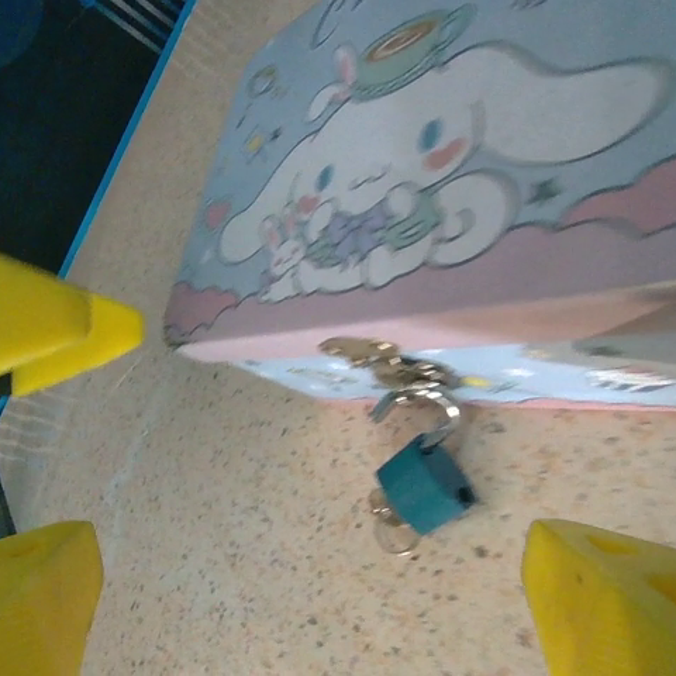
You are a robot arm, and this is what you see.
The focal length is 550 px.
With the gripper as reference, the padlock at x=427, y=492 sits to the right.
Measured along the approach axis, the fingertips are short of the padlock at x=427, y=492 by 5.4 centimetres.
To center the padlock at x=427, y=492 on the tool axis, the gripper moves 3.4 centimetres to the right and 3.5 centimetres down.
